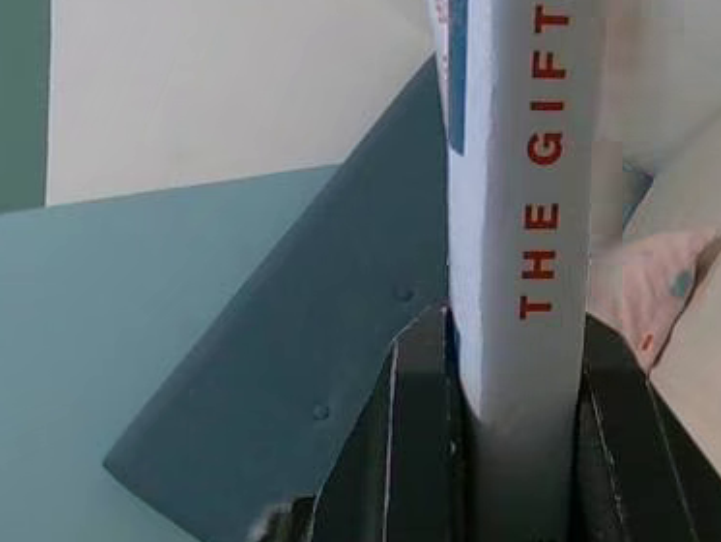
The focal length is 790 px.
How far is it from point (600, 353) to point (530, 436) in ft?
0.041

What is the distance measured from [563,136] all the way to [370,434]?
0.034 metres

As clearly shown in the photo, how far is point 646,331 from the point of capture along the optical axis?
0.872m

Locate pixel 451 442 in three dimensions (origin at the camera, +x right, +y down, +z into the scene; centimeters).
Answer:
(0.8, 1.6, 7.3)

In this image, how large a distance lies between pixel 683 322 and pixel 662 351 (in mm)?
42

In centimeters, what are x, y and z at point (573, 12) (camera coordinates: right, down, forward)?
(1.8, -2.1, 6.2)

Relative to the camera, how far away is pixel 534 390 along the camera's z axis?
0.074 metres

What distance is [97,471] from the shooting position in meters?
1.160

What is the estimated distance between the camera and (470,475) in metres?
0.077

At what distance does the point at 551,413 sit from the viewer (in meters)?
0.075

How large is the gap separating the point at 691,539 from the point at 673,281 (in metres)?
0.902

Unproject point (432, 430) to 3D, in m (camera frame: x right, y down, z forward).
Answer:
(0.007, 0.015, 0.074)

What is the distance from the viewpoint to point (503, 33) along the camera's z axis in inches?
2.51

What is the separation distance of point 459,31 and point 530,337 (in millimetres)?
28

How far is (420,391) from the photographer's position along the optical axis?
0.255ft

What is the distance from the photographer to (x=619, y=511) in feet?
0.217

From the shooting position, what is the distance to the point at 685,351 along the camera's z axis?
32.99 inches
